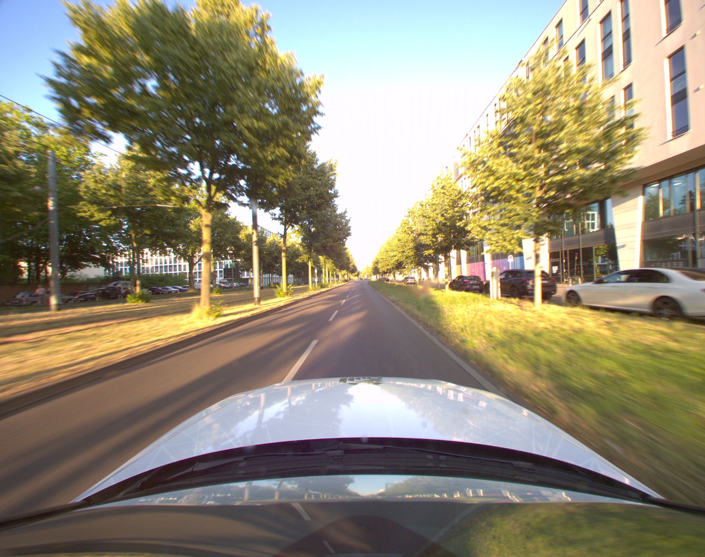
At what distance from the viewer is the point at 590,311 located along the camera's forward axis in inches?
322

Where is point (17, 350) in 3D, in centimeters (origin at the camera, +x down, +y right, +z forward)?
(159, -750, 582)

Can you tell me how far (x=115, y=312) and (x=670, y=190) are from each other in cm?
3257

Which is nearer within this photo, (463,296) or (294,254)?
(463,296)

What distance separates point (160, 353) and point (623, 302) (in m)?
12.4

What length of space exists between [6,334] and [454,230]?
20236 millimetres

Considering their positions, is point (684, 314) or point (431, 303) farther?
point (431, 303)

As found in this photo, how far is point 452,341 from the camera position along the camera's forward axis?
584 cm

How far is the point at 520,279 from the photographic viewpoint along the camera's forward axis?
1401cm

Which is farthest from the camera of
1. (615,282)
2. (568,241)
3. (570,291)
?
(568,241)

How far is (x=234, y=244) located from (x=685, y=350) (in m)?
33.9

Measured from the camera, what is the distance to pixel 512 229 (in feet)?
35.6

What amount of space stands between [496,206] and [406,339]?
21.7 ft

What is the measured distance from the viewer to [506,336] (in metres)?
5.89

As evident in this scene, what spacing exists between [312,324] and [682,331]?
8.70 meters

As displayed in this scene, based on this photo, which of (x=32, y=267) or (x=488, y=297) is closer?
(x=488, y=297)

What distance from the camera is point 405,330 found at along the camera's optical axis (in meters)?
7.45

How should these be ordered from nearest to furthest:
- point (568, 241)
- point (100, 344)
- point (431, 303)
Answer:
point (100, 344)
point (431, 303)
point (568, 241)

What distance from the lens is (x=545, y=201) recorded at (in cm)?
926

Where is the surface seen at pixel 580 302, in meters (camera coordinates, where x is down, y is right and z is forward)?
(0.91, 8.10, 9.58)

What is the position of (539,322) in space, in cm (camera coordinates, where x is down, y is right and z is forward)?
(120, 484, 703)

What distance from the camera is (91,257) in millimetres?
37588

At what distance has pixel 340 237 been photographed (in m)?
27.3
